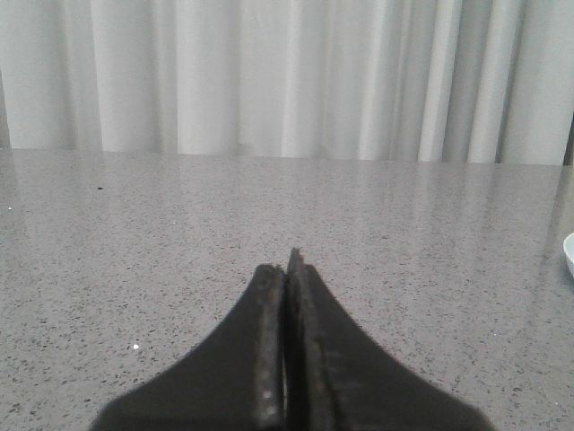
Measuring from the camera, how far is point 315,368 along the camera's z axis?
73mm

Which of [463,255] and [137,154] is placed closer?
[463,255]

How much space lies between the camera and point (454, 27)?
2.269 feet

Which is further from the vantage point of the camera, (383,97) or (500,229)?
(383,97)

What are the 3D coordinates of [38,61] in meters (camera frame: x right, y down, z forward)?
(-0.403, -0.216, 0.716)

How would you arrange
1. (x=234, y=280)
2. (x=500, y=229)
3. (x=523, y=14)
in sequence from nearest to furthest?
(x=234, y=280) < (x=500, y=229) < (x=523, y=14)

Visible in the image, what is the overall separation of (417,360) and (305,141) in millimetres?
531

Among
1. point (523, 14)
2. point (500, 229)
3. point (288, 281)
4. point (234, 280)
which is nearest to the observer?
point (288, 281)

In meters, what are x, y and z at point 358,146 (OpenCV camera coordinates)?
(0.122, -0.084, 0.759)

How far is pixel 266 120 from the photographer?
750mm

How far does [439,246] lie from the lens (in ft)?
1.357

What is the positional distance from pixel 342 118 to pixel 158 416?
0.719 m

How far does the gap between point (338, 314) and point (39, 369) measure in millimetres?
225

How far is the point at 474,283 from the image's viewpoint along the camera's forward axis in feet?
1.142

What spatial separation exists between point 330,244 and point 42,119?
592 mm

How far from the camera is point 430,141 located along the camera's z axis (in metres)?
0.746

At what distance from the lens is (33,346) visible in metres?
0.263

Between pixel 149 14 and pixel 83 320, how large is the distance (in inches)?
22.27

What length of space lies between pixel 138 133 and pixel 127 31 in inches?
6.41

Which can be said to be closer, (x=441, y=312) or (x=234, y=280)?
(x=441, y=312)

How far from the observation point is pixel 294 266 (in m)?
0.118

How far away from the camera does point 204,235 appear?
16.70 inches

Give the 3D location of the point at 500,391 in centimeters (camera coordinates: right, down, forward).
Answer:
(11.3, 10.5, 23.6)
